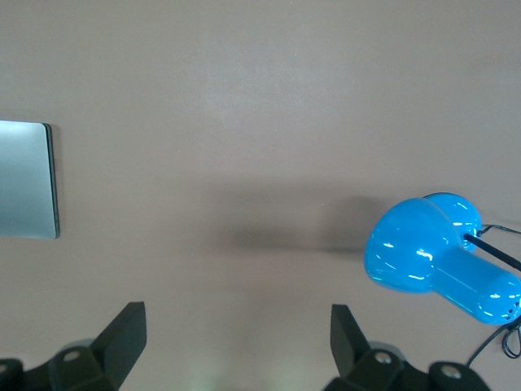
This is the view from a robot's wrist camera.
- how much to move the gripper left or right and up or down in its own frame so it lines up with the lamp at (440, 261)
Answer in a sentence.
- It's 18.7 cm to the right and 2.0 cm down in the gripper's frame.
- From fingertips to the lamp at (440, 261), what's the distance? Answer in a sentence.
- I estimate 23.5 cm.
